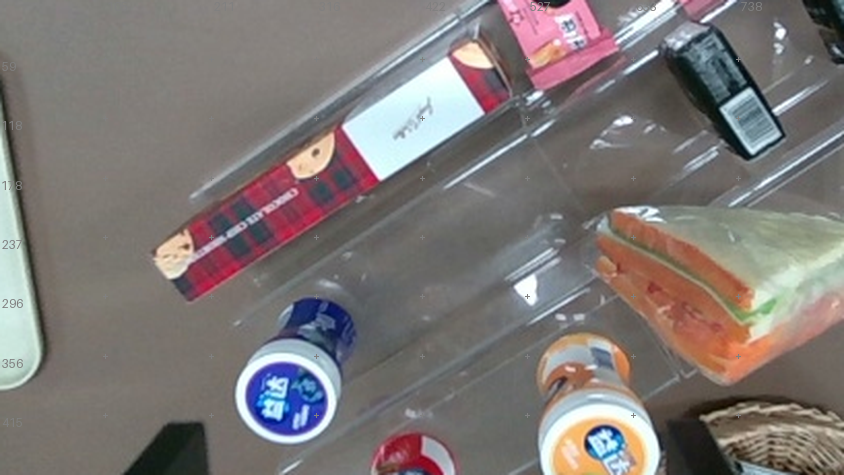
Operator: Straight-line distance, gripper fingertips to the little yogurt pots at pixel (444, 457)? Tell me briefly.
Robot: Around 32.2 centimetres to the little yogurt pots at pixel (444, 457).
